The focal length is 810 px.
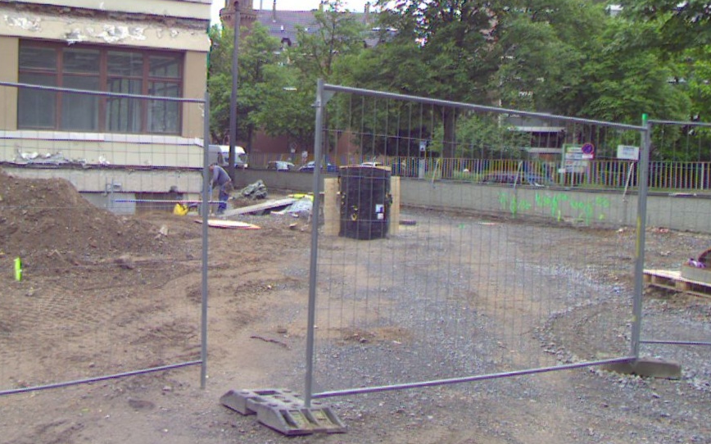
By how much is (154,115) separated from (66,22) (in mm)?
3824

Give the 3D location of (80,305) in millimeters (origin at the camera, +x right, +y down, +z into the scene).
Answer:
(-2600, 770, 7379)

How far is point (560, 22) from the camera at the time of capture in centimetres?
3382

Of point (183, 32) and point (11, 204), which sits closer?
point (11, 204)

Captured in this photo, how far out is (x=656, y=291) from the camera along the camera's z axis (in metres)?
10.8

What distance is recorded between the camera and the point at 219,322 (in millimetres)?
7451

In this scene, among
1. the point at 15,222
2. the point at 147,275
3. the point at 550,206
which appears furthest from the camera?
the point at 550,206

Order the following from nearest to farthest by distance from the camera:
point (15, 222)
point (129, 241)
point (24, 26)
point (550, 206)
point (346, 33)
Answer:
point (15, 222), point (129, 241), point (24, 26), point (550, 206), point (346, 33)

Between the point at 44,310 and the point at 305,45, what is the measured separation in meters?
38.6

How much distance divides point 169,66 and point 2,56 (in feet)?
28.7

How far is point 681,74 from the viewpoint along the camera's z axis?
5757 centimetres

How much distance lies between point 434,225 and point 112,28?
1107 cm

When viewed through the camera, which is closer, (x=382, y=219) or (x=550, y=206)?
(x=382, y=219)

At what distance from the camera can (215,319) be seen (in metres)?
7.45

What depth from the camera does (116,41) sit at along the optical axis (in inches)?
919

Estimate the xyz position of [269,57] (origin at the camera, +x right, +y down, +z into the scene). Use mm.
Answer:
(-5418, -9923, 50417)

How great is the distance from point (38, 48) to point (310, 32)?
18.8 metres

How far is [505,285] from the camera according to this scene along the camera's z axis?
10985mm

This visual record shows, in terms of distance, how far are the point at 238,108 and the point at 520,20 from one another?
74.3 feet

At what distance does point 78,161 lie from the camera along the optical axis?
2286cm

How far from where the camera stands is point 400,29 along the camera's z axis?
3418 centimetres

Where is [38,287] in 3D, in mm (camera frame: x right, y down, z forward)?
(-3367, 677, 8185)

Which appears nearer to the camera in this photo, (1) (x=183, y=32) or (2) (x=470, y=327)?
(2) (x=470, y=327)
